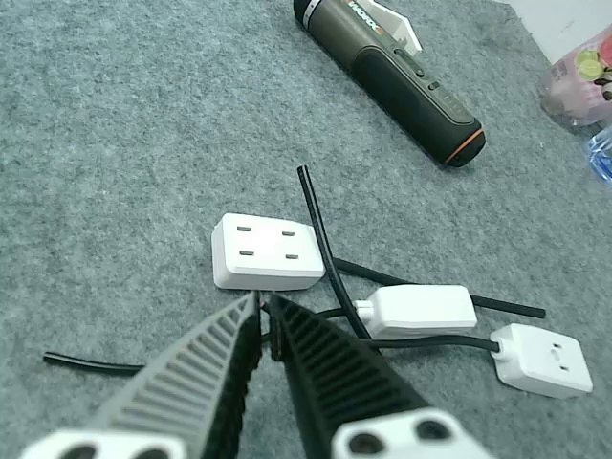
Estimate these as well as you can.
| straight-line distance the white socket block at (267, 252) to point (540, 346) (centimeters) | 14.6 |
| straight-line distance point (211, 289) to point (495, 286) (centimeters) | 16.9 |
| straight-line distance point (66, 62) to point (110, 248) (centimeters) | 10.9 |
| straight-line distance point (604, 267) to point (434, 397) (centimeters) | 19.4 |
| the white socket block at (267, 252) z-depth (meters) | 0.184 |
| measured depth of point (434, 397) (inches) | 8.0 |
